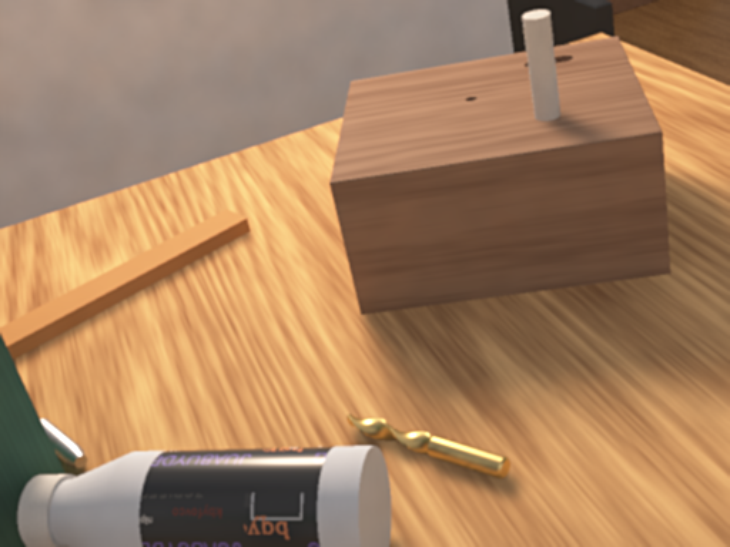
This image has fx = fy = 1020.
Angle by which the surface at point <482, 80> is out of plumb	90 deg
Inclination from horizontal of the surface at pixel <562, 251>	90 deg
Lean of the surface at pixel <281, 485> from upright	68 deg
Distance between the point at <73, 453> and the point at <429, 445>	17 cm
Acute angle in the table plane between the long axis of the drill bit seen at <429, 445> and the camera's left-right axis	36 deg
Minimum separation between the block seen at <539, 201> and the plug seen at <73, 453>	16 cm
